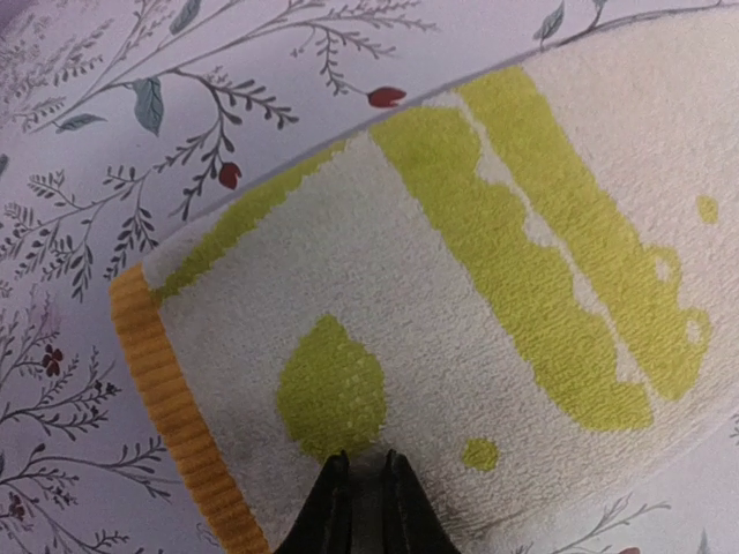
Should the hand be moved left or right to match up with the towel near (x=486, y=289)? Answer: right
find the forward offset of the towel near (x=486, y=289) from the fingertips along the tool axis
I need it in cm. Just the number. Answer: 2.4
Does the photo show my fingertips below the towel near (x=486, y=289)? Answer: yes
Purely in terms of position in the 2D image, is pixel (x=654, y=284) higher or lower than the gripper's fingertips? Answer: higher
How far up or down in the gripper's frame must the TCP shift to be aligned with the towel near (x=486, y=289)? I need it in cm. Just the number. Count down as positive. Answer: -4.1
